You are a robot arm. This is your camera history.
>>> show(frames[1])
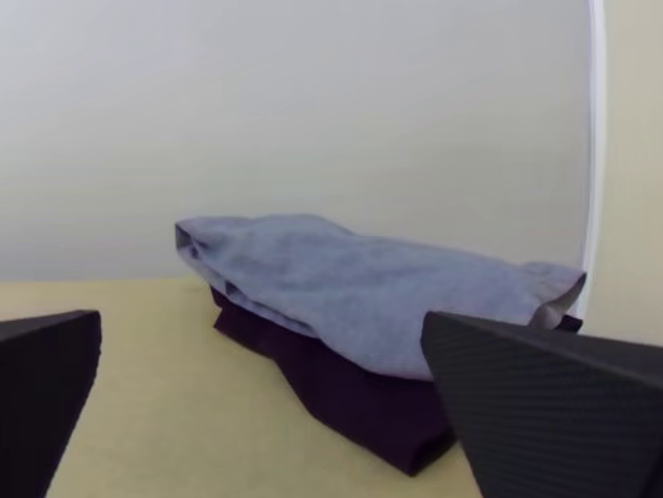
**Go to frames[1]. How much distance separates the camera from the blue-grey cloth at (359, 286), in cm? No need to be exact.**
Roughly 36 cm

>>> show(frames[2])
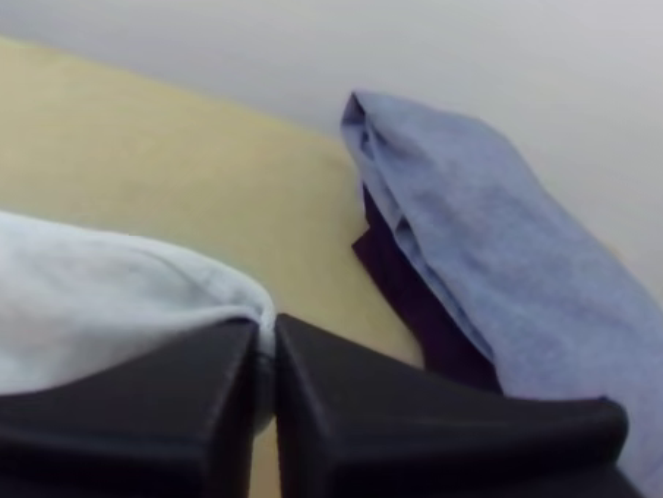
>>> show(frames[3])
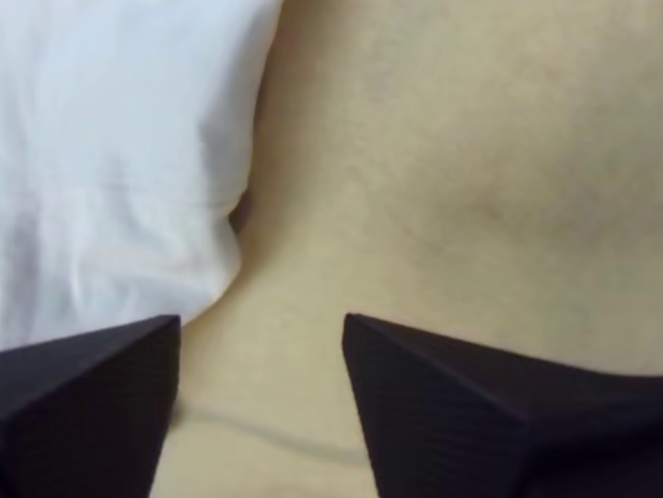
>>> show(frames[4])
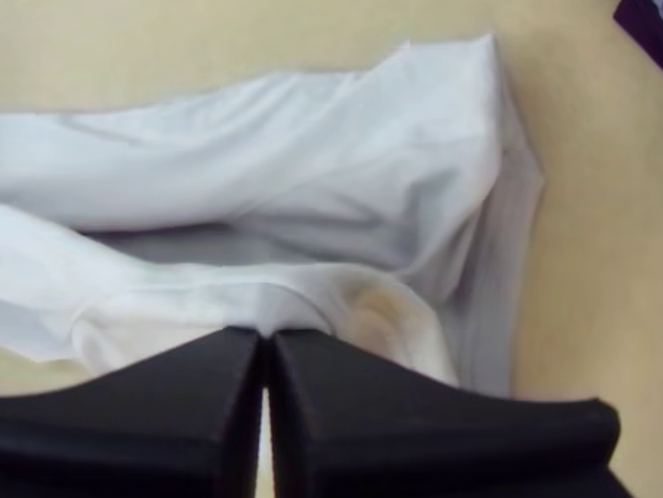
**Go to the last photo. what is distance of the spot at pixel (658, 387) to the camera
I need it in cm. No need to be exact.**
Roughly 20 cm

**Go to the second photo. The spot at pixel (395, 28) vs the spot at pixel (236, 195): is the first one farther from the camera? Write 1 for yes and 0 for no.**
1

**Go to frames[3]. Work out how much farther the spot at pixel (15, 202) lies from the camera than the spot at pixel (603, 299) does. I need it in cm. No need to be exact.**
Roughly 4 cm

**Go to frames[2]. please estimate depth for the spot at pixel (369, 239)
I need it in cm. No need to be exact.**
Roughly 34 cm

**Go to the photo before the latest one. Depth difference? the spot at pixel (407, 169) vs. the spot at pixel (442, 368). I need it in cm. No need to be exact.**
Roughly 9 cm

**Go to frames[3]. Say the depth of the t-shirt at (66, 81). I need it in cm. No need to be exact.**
Roughly 17 cm

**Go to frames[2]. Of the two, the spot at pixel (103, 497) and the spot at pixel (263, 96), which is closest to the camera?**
The spot at pixel (103, 497)

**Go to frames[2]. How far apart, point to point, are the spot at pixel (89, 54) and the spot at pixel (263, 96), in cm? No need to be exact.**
Roughly 21 cm

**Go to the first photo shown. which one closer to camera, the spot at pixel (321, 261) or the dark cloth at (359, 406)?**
The dark cloth at (359, 406)

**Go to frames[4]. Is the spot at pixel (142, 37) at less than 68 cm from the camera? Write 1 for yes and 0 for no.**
1

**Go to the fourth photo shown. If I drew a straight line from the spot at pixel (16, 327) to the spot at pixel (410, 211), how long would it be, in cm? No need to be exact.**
Roughly 30 cm

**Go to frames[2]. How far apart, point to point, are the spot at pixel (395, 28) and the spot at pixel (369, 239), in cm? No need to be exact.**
Roughly 24 cm

